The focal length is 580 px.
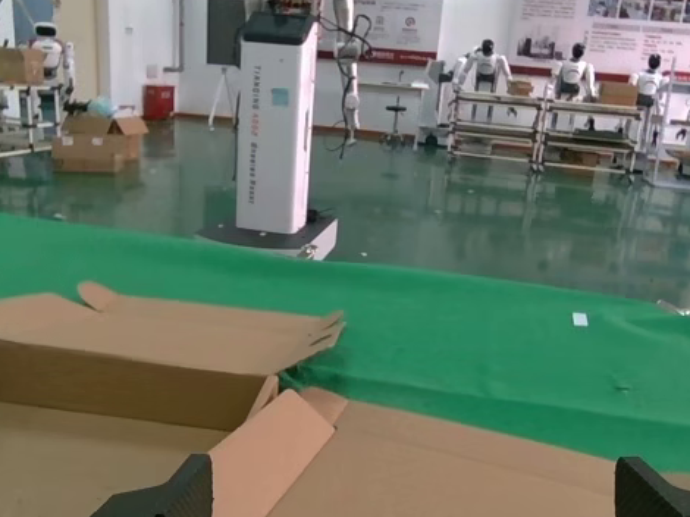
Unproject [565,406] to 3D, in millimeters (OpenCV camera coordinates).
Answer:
(199, 133, 515)

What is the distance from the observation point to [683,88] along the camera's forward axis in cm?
553.7

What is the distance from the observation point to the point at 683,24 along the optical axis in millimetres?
5626

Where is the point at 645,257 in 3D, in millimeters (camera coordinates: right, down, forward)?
(1862, -4, 3479)

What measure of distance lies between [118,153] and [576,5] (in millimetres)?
4773

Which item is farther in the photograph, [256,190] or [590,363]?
[256,190]

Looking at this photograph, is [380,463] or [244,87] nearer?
[380,463]

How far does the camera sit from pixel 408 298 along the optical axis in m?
0.72

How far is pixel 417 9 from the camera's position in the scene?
611.3 cm

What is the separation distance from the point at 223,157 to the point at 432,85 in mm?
2403

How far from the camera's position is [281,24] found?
242.4 cm

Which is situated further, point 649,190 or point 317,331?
point 649,190

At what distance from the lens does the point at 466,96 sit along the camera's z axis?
5.76 metres

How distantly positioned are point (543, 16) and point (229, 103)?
12.017 ft

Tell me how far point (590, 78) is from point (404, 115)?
1988mm

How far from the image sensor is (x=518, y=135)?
578.1 centimetres

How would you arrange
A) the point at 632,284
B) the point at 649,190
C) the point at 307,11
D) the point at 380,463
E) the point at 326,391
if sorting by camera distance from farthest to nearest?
the point at 649,190, the point at 632,284, the point at 307,11, the point at 326,391, the point at 380,463

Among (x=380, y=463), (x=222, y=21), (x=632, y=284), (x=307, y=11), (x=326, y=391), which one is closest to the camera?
(x=380, y=463)

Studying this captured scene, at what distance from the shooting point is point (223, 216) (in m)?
3.75

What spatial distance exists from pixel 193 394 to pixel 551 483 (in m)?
0.28

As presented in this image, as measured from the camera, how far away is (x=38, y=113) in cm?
510.6

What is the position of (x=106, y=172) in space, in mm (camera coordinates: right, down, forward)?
(-1943, -703, 4734)

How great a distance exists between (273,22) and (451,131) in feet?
12.50
